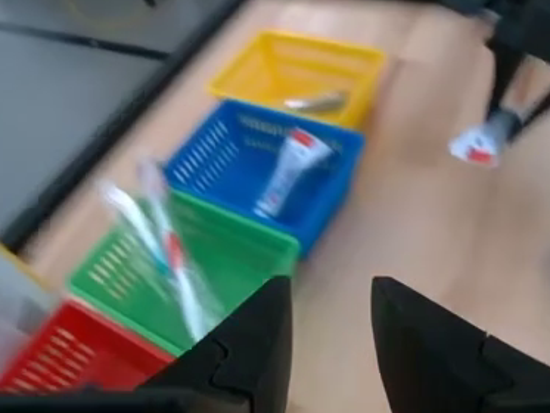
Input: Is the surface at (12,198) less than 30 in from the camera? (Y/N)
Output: N
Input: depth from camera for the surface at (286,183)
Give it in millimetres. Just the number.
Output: 416
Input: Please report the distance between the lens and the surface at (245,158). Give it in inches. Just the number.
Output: 19.3
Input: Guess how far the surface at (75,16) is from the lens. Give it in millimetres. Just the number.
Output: 2638
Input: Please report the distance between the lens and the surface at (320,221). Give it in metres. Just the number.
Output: 0.405
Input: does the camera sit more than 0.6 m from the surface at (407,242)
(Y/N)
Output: N
